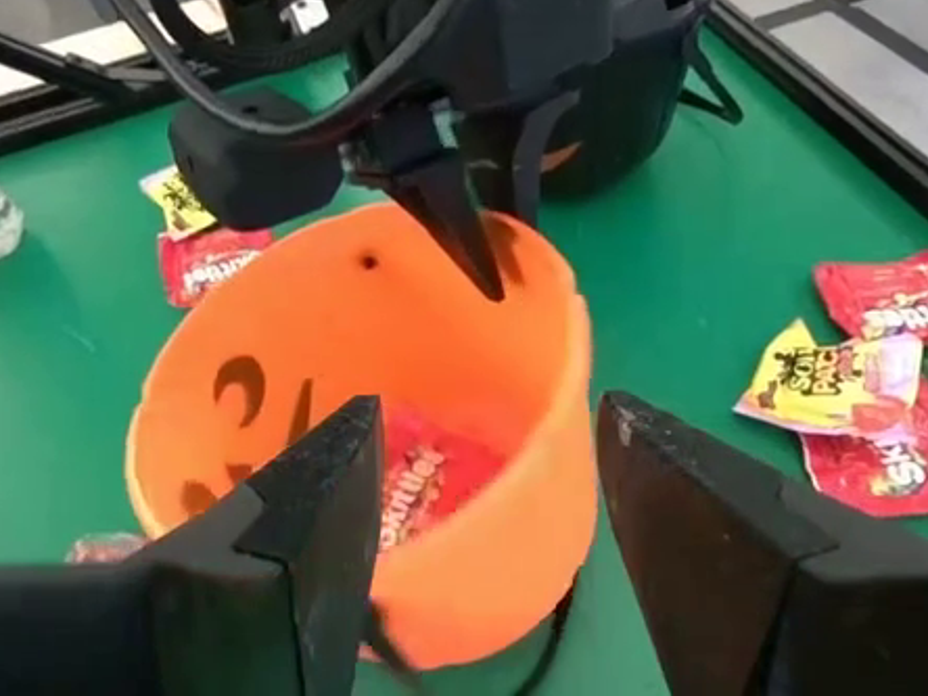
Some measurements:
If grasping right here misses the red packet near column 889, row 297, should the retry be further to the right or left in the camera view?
right
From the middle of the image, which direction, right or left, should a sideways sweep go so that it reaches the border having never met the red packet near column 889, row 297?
left
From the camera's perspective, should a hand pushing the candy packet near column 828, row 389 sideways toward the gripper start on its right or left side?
right
